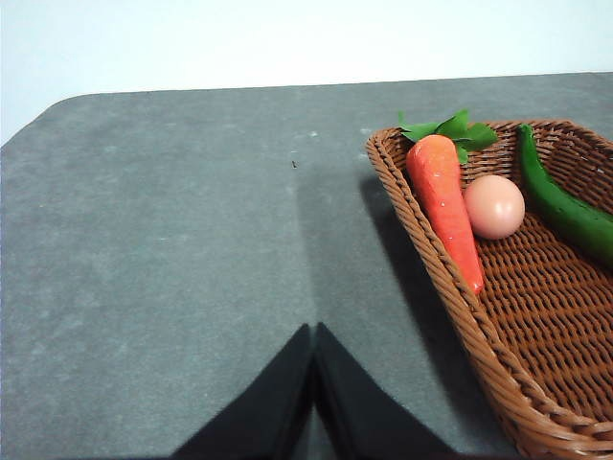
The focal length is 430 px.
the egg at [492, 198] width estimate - 4.3 centimetres
